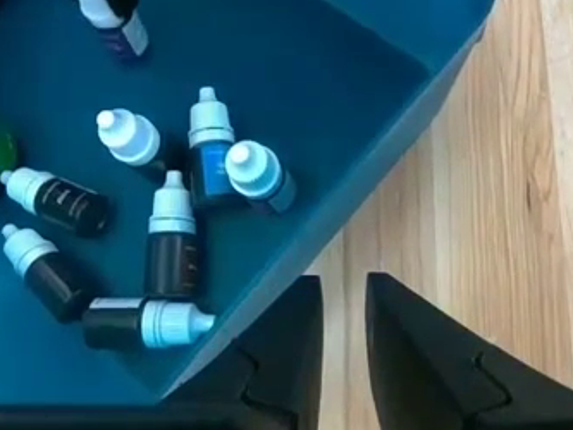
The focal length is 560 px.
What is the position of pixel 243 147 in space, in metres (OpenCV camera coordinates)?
(-0.014, -0.022, 0.178)

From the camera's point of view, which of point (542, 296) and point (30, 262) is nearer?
point (542, 296)

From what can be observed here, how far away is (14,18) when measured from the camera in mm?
267

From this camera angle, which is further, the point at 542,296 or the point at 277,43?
the point at 277,43

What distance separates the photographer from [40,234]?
0.23 metres

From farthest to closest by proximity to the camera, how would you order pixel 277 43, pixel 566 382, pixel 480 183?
pixel 277 43
pixel 480 183
pixel 566 382

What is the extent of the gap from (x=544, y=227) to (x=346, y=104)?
3.45 inches

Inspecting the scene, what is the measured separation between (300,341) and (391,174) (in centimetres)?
14.6

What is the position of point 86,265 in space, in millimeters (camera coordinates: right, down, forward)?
(-82, 21, 230)

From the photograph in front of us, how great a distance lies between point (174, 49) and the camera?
0.24 meters

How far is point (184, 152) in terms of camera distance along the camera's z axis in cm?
23.0

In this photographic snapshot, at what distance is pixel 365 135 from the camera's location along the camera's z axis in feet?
0.71

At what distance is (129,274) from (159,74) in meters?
0.09

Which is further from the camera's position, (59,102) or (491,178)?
(59,102)

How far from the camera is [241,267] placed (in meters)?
0.22

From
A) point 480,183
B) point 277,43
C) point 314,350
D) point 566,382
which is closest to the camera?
point 314,350

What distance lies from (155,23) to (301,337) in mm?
210

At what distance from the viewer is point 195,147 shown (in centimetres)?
21.2

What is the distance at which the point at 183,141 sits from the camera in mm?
233

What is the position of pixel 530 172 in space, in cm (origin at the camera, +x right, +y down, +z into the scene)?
(8.9, -1.5, 20.2)

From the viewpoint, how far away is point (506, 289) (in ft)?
0.64

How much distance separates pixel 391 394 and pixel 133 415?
59mm

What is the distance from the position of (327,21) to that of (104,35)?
0.305ft
